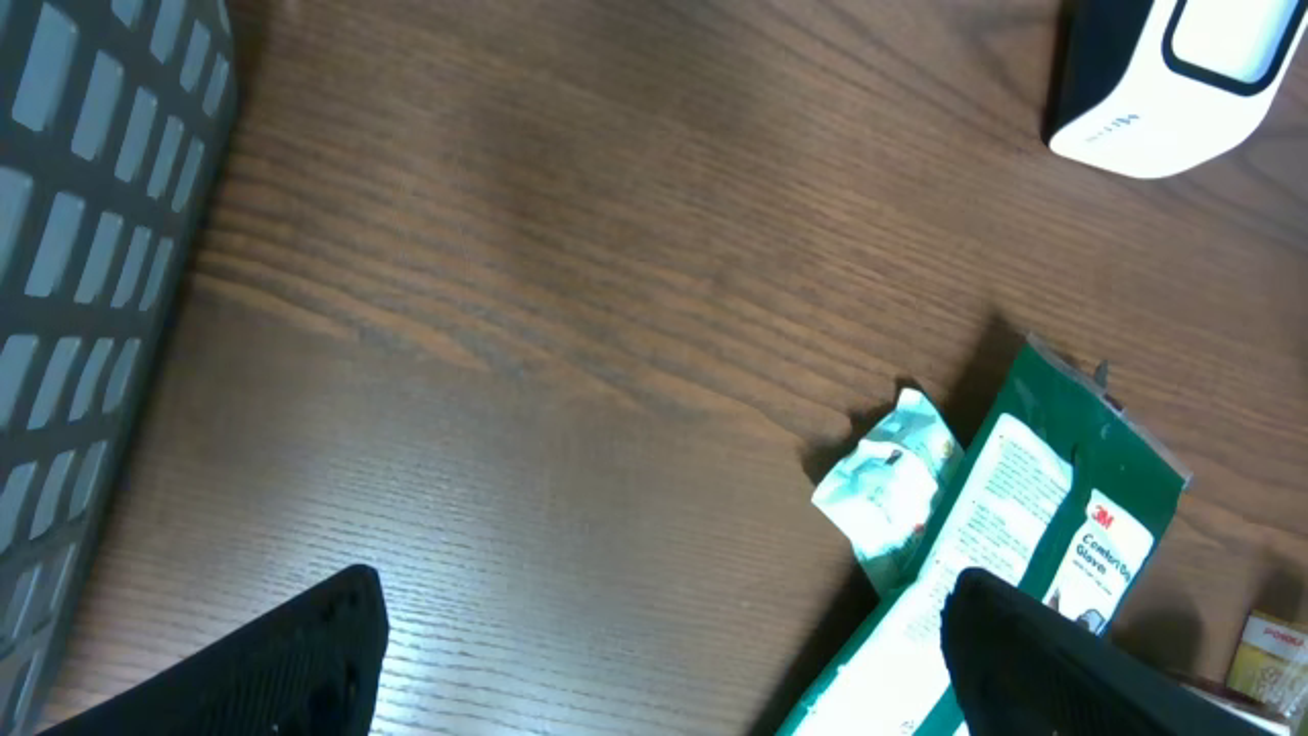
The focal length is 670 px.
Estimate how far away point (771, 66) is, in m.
0.339
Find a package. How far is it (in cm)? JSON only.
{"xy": [873, 493], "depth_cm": 32.0}
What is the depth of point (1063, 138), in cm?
36.4
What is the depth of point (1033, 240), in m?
0.375
